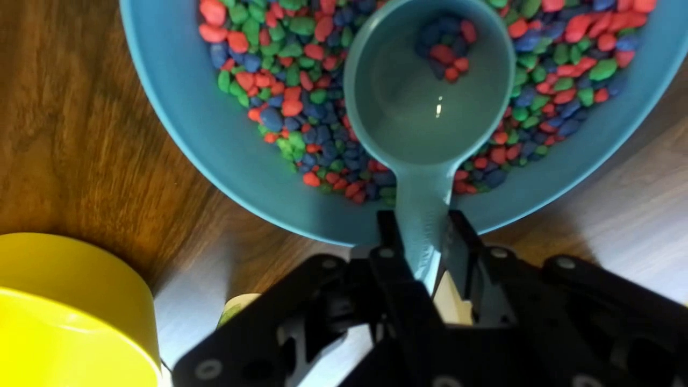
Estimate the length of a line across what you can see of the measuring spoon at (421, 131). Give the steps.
Physical span ≈ 5.3 cm
Edges: (345, 101), (474, 153)
Span in the image = √((474 − 345)² + (153 − 101)²) = 139 px
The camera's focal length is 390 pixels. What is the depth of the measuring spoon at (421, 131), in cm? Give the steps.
Distance from the camera = focal length × physical span / span in the image = 390 × 5.3 / 139 = 14.9 cm
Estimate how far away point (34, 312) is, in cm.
32.5
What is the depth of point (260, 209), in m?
0.170
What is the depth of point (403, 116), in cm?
16.5
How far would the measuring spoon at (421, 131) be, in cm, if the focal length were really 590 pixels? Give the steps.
Distance from the camera = focal length × physical span / span in the image = 590 × 5.3 / 139 = 22.5 cm
